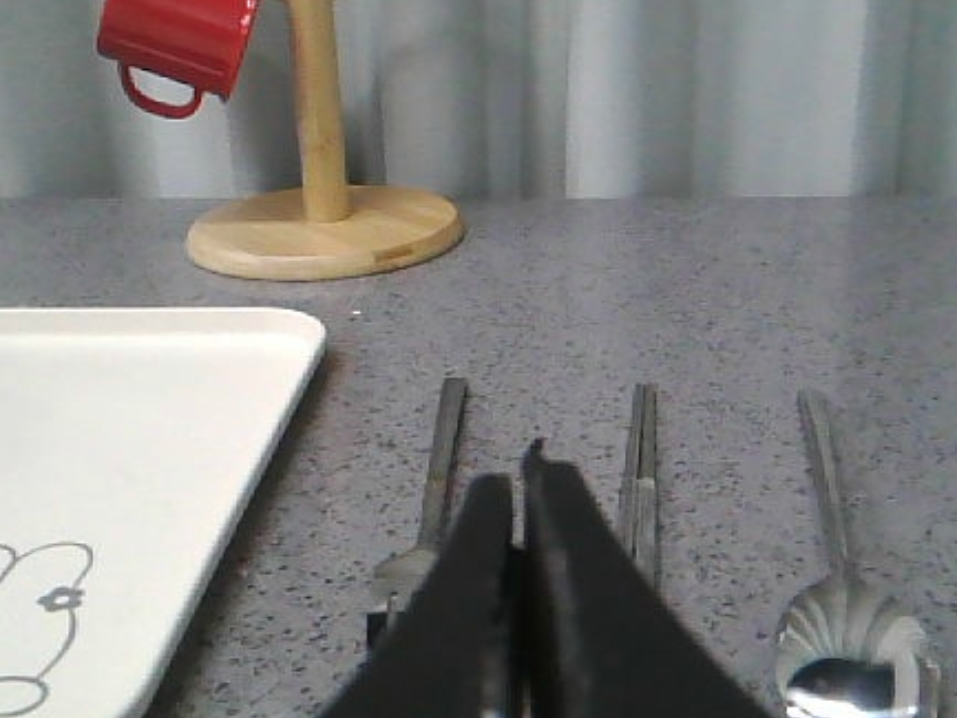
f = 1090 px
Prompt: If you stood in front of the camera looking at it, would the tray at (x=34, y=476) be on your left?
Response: no

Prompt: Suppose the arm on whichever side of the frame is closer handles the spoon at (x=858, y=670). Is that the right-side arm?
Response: yes

